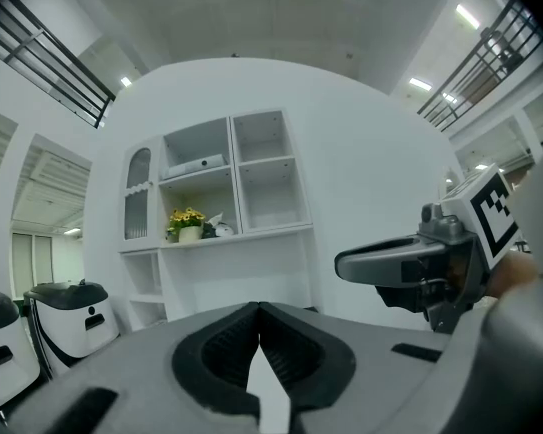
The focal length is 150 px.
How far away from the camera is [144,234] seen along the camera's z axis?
22.98 inches

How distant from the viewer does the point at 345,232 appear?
83.7 cm

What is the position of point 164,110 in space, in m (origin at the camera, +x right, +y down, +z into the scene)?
(-0.954, -1.015, 1.049)

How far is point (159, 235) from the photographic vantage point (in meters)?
0.591

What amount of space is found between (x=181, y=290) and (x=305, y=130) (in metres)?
1.258

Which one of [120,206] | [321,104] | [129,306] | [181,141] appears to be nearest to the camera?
[129,306]

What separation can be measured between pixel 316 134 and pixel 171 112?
123.3 cm

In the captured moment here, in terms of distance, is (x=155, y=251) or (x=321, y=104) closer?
(x=155, y=251)

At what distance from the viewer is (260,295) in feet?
2.529

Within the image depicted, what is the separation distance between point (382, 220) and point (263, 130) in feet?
3.001

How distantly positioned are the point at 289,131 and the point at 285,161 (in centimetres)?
16.0

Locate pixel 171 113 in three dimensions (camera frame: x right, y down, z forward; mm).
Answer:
(-852, -939, 1034)

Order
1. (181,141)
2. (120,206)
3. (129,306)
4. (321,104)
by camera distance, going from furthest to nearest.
(321,104) → (181,141) → (120,206) → (129,306)

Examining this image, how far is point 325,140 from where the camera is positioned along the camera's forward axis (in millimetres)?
954

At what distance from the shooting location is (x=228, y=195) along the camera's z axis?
88.0 centimetres

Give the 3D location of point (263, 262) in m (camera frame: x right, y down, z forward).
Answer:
(-0.043, 0.253, 0.809)

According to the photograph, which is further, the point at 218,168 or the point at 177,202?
the point at 177,202

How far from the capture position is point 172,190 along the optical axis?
2.397ft

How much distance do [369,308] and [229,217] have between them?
100.4cm

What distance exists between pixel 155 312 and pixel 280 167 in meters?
1.121

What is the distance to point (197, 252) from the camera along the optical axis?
0.810 meters

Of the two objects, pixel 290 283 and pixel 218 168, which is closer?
pixel 218 168

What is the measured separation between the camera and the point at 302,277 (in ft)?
2.612
